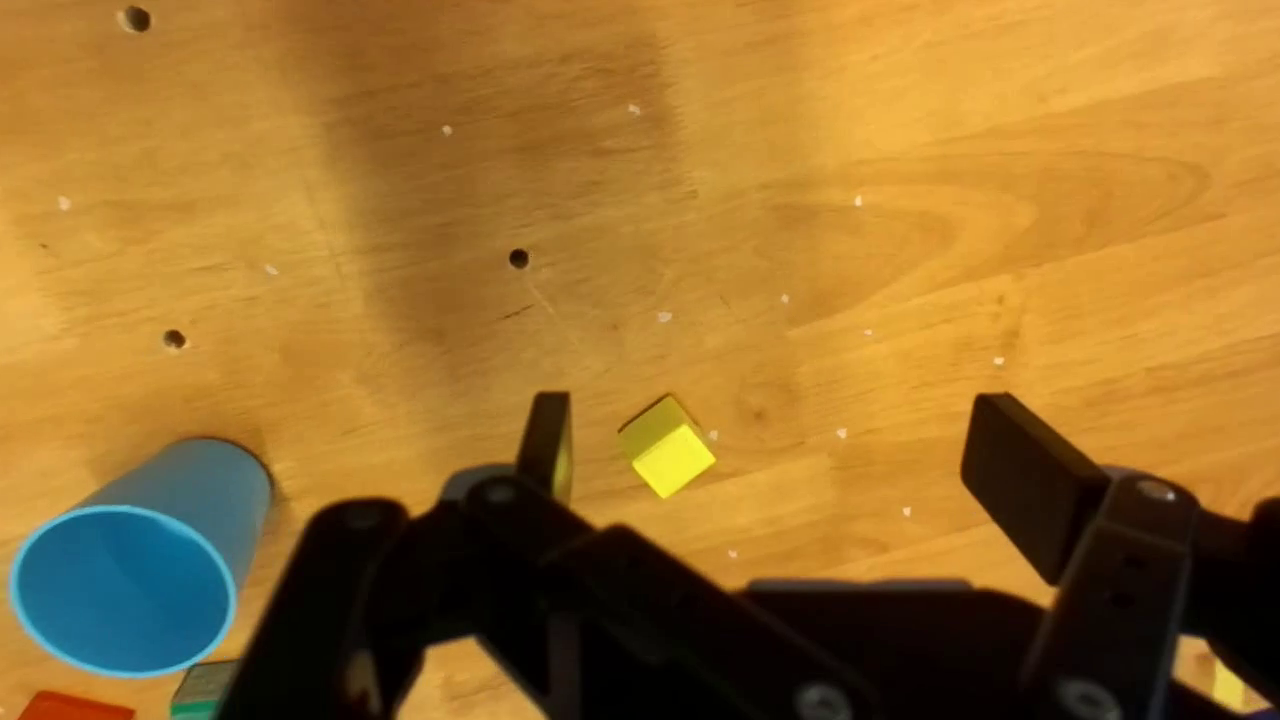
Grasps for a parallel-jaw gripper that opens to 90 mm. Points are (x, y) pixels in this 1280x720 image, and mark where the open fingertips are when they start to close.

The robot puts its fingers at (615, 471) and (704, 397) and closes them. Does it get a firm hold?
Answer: Yes

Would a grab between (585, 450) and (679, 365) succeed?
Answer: No

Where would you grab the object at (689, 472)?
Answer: [[620, 474], [709, 407]]

